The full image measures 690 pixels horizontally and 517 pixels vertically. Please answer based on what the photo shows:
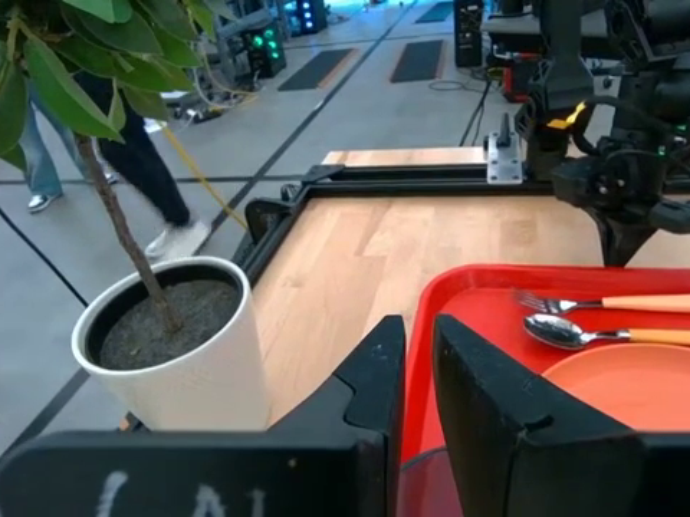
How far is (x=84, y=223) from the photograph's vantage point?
2.779 meters

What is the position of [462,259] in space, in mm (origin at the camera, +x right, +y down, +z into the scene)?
(147, 1, 574)

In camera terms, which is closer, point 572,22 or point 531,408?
point 531,408

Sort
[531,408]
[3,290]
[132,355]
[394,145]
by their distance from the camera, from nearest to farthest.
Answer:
[531,408]
[132,355]
[3,290]
[394,145]

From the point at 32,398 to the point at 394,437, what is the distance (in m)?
2.027

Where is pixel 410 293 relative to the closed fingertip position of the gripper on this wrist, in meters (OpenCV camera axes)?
(0.059, 0.021, 0.429)

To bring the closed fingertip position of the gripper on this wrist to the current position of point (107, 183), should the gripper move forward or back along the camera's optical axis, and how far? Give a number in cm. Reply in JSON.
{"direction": "forward", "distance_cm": 19.3}

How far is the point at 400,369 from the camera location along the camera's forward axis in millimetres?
79

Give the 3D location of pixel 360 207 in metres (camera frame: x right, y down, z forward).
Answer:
(0.024, -0.078, 0.718)

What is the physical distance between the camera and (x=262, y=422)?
0.415 metres

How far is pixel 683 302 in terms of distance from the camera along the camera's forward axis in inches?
17.08

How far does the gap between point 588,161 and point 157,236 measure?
2414 mm

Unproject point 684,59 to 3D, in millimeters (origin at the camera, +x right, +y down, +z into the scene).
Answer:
(278, -163, 361)

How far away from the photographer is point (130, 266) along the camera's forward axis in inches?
90.87

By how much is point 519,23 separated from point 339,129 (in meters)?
2.465

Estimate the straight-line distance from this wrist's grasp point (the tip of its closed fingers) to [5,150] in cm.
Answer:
18.4

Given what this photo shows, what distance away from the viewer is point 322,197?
75.9 cm

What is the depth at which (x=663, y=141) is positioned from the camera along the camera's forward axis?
1.287 ft

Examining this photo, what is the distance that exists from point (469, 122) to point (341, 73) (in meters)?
1.866

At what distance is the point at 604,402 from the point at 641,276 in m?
0.176

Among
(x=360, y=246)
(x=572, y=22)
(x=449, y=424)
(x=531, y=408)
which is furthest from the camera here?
(x=360, y=246)

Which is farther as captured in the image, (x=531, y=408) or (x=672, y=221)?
(x=672, y=221)

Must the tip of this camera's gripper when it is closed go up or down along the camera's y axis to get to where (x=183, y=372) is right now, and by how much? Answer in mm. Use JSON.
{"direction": "down", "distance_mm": 57}

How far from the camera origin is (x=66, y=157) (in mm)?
3631

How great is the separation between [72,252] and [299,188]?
7.239 feet

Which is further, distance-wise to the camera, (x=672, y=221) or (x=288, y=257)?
(x=288, y=257)

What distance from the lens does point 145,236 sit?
2.546 m
